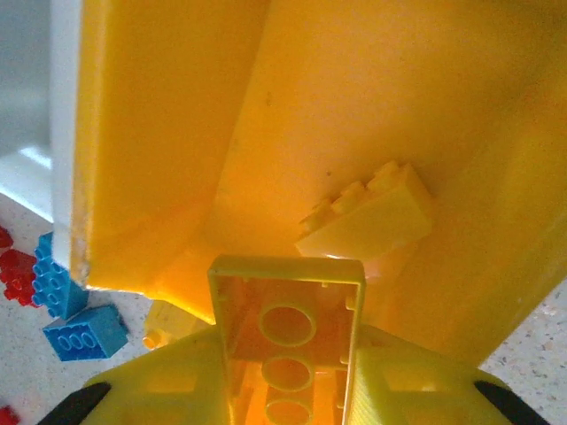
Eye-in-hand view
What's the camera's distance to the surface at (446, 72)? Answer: 121 mm
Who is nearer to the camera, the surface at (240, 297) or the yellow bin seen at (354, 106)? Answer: the surface at (240, 297)
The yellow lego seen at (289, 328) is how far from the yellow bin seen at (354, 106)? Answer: 91 mm
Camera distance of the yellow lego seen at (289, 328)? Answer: 83 mm
